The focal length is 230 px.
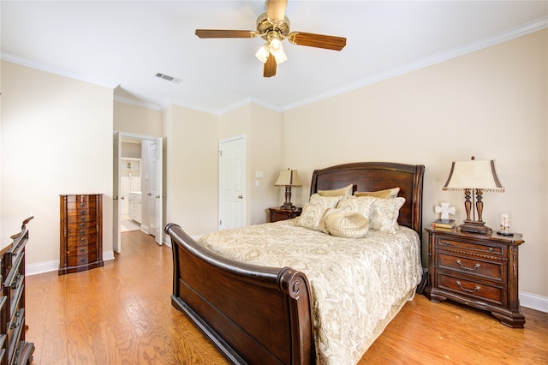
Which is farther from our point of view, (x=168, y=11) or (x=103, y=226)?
(x=103, y=226)

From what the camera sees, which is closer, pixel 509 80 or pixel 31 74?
pixel 509 80

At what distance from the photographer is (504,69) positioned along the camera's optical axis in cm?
230

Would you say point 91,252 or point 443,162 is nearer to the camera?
point 443,162

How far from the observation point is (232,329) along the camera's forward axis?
1.49 meters

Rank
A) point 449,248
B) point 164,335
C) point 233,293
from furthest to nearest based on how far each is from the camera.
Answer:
point 449,248 → point 164,335 → point 233,293

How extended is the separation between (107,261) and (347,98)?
171 inches

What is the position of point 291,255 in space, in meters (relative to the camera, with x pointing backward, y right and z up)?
(-1.55, 0.12, -0.50)

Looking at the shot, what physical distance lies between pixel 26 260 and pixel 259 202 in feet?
10.4

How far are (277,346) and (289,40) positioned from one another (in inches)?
87.5

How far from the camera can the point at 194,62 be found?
2873mm

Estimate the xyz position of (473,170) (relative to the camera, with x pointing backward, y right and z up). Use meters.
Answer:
(-2.12, 1.86, 0.11)

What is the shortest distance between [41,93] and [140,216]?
3.79 m

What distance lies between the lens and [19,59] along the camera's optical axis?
2781mm

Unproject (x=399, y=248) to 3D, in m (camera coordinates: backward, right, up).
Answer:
(-2.07, 1.14, -0.60)

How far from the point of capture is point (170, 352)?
5.24ft

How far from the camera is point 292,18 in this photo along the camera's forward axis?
6.84ft

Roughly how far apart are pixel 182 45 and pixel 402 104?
9.03 feet

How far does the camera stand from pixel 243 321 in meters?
1.40

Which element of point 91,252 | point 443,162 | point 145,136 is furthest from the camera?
point 145,136

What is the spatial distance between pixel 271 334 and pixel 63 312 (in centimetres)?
212

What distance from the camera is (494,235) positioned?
2.08 meters

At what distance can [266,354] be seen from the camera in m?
1.25
